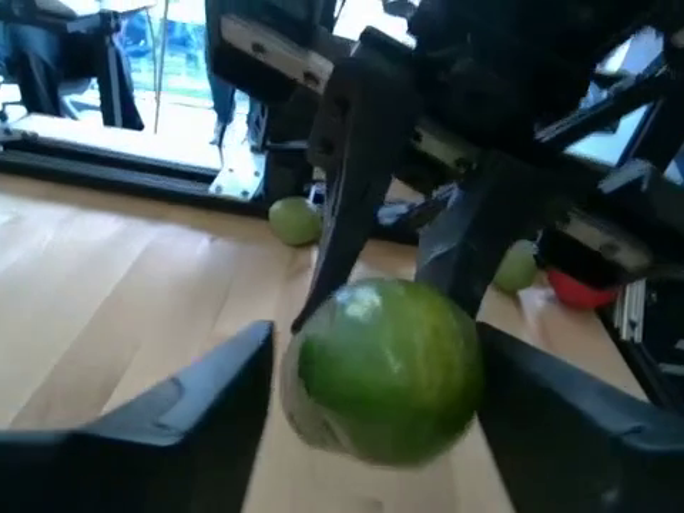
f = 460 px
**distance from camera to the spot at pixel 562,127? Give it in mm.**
458mm

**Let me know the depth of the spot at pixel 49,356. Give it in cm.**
32.8cm

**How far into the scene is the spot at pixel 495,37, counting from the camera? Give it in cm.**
14.5cm

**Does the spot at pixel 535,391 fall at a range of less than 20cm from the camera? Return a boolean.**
True

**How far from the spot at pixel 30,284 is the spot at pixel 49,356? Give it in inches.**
3.6in

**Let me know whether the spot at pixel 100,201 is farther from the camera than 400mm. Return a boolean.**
True

